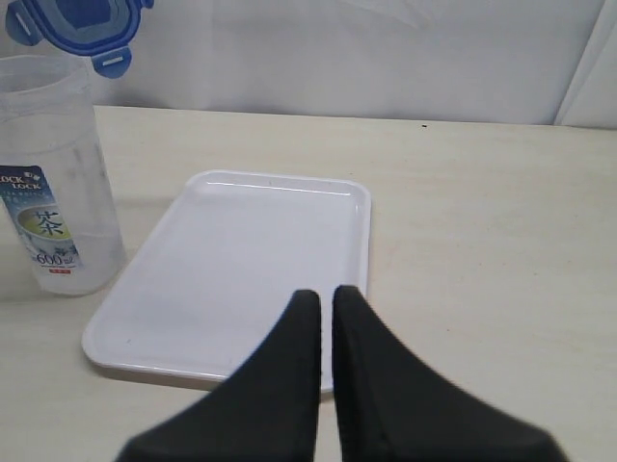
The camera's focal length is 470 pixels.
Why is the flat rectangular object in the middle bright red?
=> It isn't red; the flat rectangular object is white.
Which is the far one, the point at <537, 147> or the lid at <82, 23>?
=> the point at <537, 147>
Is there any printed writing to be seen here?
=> yes, on a label
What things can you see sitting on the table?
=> a clear container with a blue lid, and a tray
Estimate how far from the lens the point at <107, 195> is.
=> 373 millimeters
